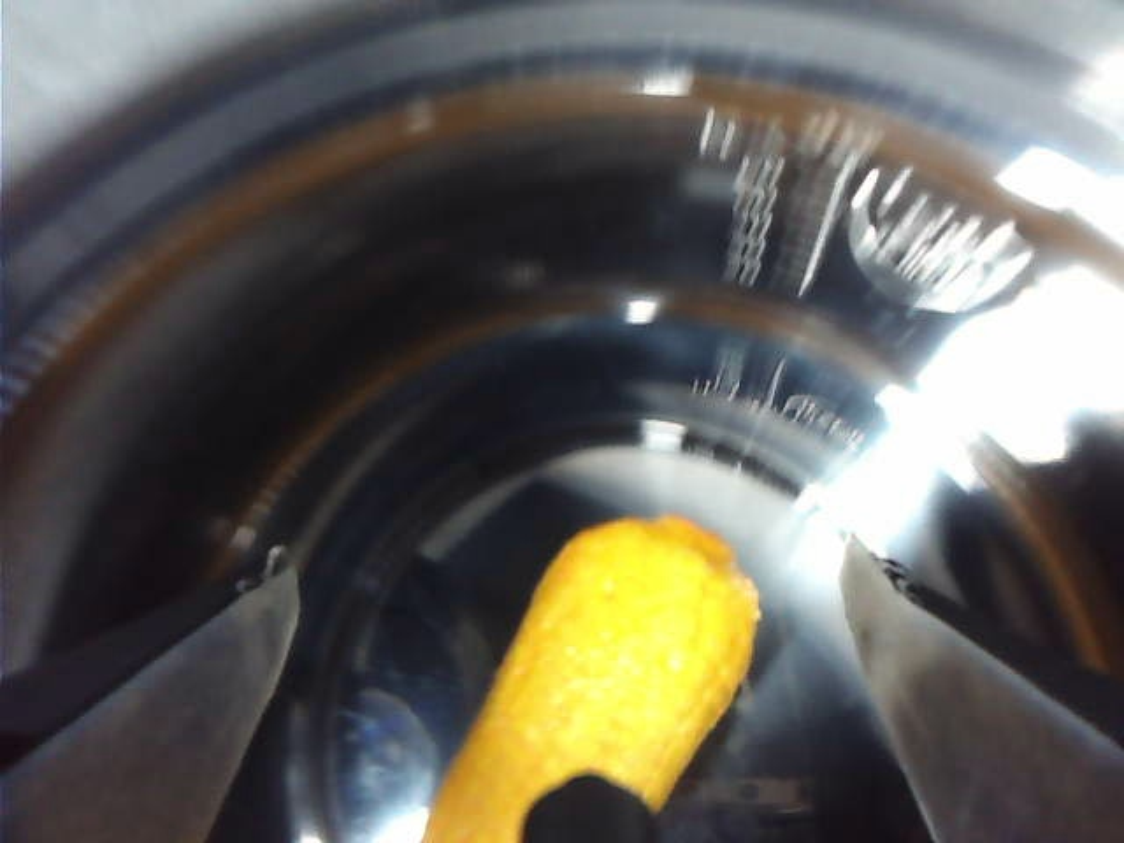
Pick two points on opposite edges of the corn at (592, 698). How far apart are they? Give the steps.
Real span ≈ 3.8 cm
Opposite edges: (507, 657), (696, 749)
Apparent span = √((696 - 507)² + (749 - 657)²) = 210 px
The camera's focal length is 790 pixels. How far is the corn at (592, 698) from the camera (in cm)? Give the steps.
Distance = focal length · real span / apparent span = 790 · 3.8 / 210 = 14.3 cm
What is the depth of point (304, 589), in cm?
12.5
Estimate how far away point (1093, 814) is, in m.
0.078
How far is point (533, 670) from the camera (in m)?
0.140
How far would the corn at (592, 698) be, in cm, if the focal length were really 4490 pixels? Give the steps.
Distance = focal length · real span / apparent span = 4490 · 3.8 / 210 = 81.2 cm
